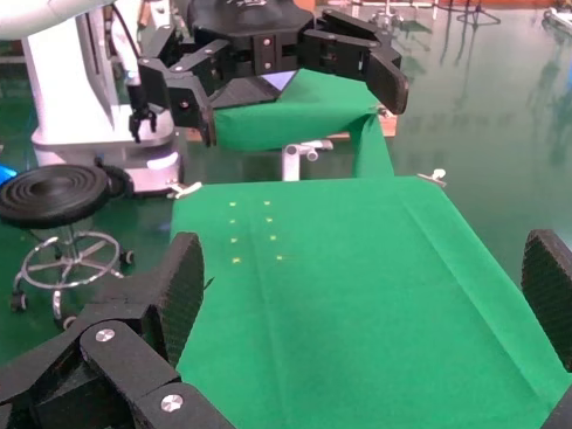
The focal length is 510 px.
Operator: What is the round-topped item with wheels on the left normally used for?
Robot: Sitting on
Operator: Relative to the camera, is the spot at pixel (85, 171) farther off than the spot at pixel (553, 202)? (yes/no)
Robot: no
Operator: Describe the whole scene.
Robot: A table covered with a green cloth fills the middle of the view, with a few small pale yellowish pieces in two rows on it. Black gripper fingers frame the near edges, and another black gripper hangs at the top. Behind are a white machine, a black-topped wheeled stool and a shiny green floor.
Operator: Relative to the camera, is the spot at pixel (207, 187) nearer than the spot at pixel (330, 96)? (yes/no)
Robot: yes
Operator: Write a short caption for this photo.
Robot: Robot grippers over a green-covered table
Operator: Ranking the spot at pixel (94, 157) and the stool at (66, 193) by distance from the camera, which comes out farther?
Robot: the spot at pixel (94, 157)
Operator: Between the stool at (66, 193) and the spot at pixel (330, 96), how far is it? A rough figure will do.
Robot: 0.8 m
